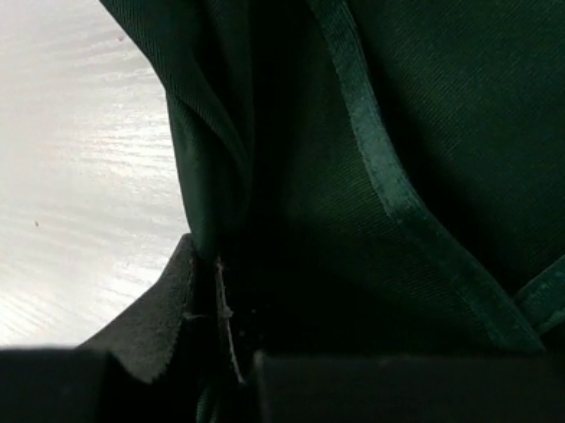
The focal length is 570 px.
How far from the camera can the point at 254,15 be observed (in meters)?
0.125

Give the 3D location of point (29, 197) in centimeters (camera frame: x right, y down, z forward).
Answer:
(-10.4, -0.5, 22.1)

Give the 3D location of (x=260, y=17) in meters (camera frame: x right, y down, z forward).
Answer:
(-0.005, -0.044, 0.124)

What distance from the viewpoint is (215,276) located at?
122 mm

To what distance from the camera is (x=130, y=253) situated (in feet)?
0.600

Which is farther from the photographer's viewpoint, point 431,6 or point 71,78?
point 71,78

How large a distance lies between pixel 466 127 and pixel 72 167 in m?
0.141

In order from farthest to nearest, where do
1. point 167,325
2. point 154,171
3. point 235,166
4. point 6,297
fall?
point 6,297
point 154,171
point 235,166
point 167,325

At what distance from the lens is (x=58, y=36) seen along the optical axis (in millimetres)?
183

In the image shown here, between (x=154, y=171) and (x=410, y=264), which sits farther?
(x=154, y=171)

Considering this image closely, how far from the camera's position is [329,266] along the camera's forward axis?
0.420 ft

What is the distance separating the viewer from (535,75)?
3.82 inches

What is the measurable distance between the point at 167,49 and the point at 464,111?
2.38 inches

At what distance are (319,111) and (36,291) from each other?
16.8 cm

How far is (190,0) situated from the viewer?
4.65 inches

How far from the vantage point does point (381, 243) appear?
0.118 meters

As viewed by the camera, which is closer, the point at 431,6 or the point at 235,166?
the point at 431,6

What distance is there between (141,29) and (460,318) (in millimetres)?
88

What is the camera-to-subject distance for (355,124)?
0.115 metres

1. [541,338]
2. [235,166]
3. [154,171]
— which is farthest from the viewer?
[154,171]

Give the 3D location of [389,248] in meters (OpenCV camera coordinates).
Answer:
(0.021, 0.007, 0.118)

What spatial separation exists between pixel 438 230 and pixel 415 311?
2.0 cm

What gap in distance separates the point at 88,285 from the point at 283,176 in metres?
0.110
